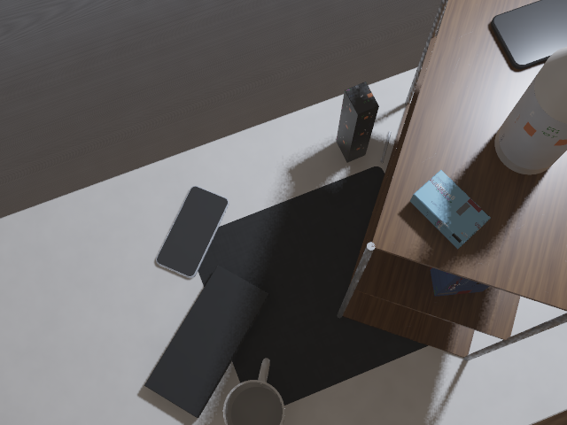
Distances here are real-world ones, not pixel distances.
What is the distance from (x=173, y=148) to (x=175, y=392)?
818mm

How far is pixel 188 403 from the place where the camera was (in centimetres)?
106.0

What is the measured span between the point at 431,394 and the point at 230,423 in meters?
0.311

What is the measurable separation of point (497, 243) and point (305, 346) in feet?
1.568

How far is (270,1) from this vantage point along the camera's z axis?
132.3 centimetres

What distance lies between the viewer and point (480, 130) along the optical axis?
0.743 m

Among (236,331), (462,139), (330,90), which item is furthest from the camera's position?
(330,90)

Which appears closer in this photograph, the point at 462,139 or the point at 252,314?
the point at 462,139

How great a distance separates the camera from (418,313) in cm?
112.0

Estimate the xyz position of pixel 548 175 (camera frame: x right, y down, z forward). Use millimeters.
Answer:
(272, -38, 727)

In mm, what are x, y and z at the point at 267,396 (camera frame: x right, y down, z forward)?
(-25, 283, 1084)

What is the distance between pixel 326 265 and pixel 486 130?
1.524 feet

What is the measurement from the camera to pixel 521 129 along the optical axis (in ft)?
2.180

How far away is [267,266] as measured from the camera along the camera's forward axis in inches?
45.25

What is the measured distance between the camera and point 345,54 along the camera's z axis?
1.637 m

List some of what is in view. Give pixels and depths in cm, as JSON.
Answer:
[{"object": "phone", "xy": [552, 27], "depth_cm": 76.9}, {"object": "box", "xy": [449, 209], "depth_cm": 69.2}, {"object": "bottle", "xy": [563, 100], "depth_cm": 58.8}]

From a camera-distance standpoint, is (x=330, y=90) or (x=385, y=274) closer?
(x=385, y=274)

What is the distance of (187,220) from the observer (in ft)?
3.825
